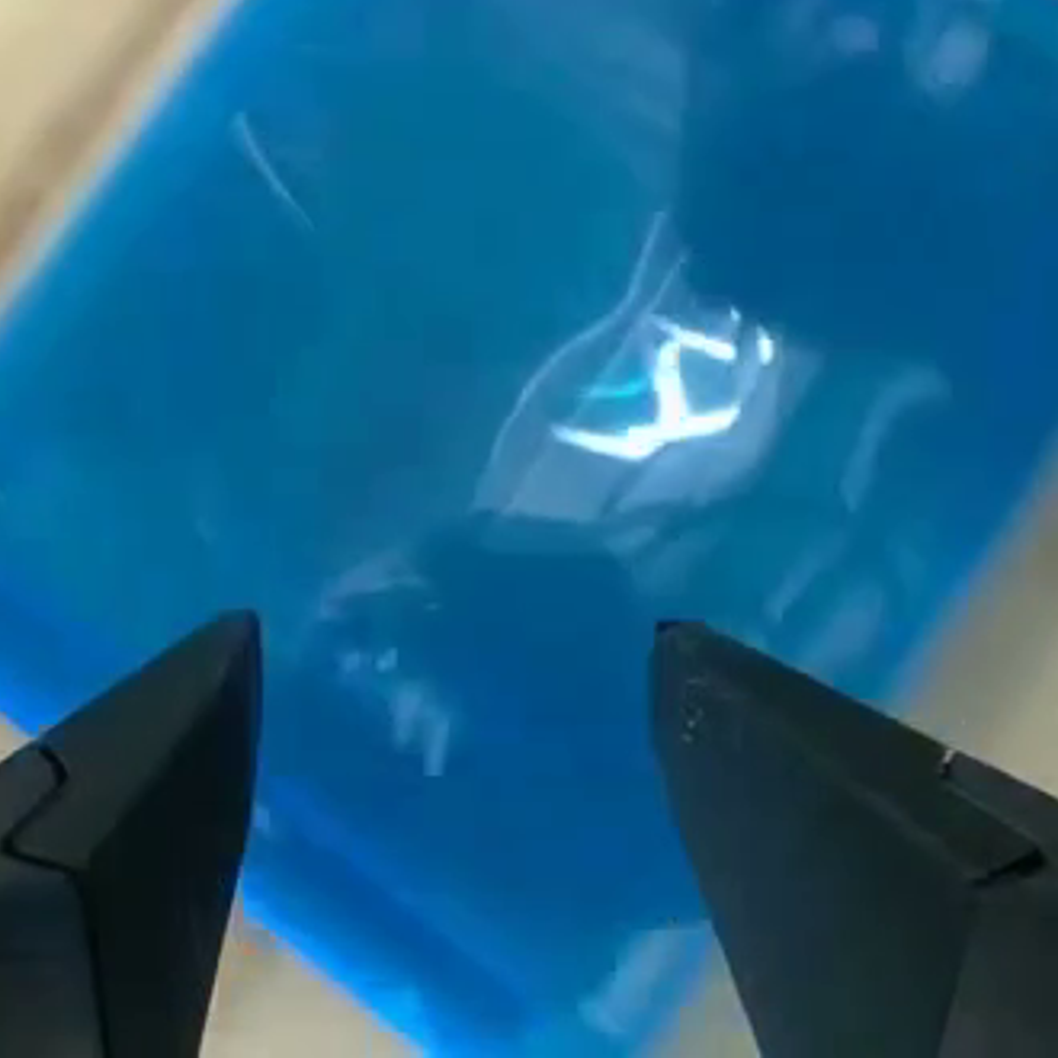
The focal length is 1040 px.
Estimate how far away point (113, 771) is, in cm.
6.9
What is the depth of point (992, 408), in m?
0.152
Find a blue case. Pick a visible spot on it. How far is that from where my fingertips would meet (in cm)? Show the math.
Where the fingertips would meet: at (476, 671), depth ≈ 11.0 cm
Blue case: at (588, 299), depth ≈ 16.0 cm
Forward = object depth − fingertip depth = 16.0 − 11.0 = 5.0 cm
Right of the fingertips ≈ 2.2 cm
Down from the fingertips ≈ -4.8 cm
Total distance = √(forward² + right² + down²) = √(5.0² + 2.2² + (-4.8)²) = 7.3 cm
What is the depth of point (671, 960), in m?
0.146
